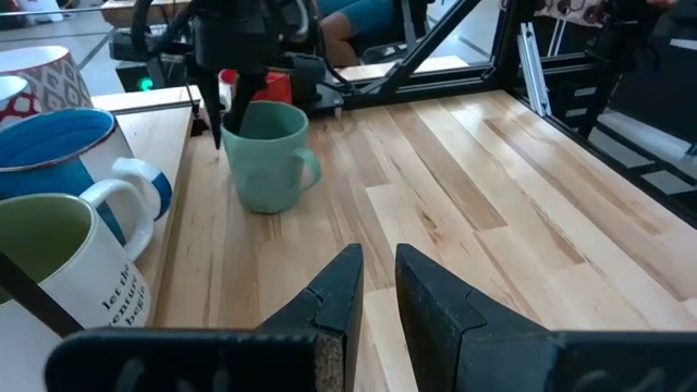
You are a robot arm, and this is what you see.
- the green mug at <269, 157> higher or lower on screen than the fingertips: higher
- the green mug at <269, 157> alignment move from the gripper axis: 9.1 cm to the left; 2.5 cm down
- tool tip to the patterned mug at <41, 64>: 43.6 cm
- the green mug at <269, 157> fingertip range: 26.2 cm
